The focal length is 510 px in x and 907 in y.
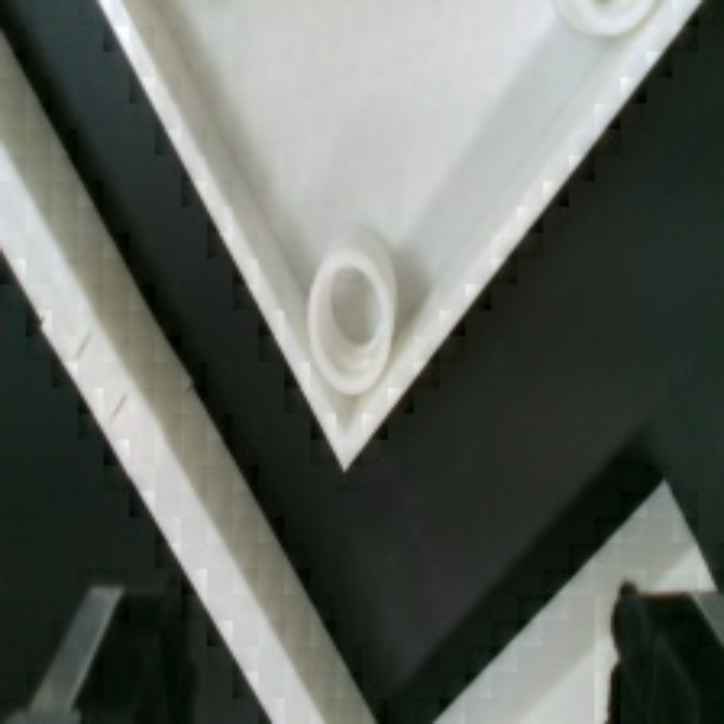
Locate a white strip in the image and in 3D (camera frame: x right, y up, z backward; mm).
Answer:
(163, 486), at (-85, -31, -214)

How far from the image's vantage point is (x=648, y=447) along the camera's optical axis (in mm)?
215

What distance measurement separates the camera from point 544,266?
0.673ft

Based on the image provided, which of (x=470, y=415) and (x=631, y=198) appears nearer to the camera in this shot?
(x=631, y=198)

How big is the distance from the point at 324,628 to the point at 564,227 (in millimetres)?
148

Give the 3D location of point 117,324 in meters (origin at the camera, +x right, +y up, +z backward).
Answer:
(-0.102, 0.007, -0.210)

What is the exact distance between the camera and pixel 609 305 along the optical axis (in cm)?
20.6

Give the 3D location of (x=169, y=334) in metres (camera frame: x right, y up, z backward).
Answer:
(-0.089, 0.006, -0.229)

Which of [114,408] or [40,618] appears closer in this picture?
[114,408]

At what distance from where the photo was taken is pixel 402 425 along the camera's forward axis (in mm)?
226

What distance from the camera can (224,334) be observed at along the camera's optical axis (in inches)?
8.92

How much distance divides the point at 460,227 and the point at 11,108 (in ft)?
0.593

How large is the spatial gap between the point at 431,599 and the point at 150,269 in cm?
15.3

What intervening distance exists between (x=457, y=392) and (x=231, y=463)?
0.341 ft

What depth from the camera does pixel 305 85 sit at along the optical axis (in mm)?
198

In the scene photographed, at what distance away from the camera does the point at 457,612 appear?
241mm

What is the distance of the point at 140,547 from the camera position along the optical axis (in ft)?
0.842

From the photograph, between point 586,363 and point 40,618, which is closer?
point 586,363
